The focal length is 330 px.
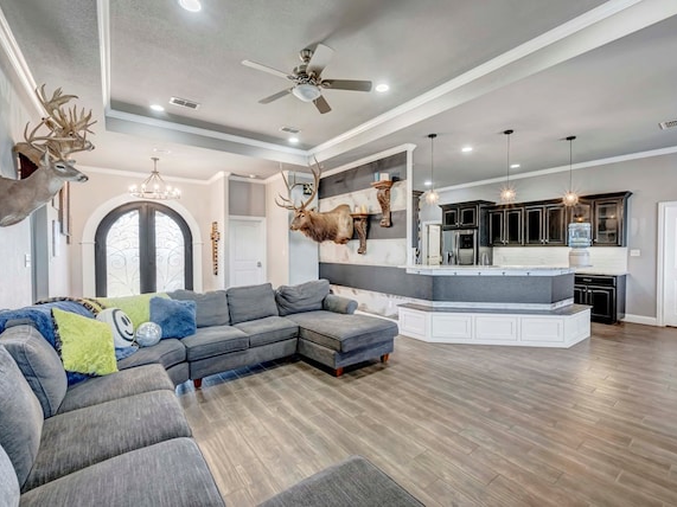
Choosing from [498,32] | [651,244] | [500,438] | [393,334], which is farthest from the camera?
[651,244]

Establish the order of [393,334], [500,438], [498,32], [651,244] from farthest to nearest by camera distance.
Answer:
[651,244] > [393,334] > [498,32] > [500,438]

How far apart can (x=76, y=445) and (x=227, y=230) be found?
5787 millimetres

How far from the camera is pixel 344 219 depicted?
619cm

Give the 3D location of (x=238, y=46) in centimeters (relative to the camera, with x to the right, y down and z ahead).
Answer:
(-93, -193, 312)

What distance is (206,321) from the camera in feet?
12.3

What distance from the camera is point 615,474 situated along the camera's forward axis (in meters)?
2.04

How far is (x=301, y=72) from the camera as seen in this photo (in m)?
3.02

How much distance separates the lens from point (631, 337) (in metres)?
5.08

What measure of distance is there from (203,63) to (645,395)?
5.34 m

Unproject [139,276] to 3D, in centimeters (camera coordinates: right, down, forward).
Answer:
(-416, 48, 699)

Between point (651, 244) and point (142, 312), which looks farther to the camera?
point (651, 244)

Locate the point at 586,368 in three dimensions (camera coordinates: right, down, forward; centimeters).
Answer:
(278, 130, 375)

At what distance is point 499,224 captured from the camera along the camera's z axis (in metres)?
7.76

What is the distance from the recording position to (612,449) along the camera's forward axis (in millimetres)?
2286

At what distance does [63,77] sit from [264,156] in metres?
3.07

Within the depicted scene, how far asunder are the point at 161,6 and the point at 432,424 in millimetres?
3876

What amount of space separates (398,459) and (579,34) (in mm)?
3617

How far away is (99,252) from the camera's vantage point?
6571 millimetres

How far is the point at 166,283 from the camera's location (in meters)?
7.26

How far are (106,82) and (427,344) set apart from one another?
502 cm

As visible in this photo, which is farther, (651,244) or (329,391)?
(651,244)

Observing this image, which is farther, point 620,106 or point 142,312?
point 620,106
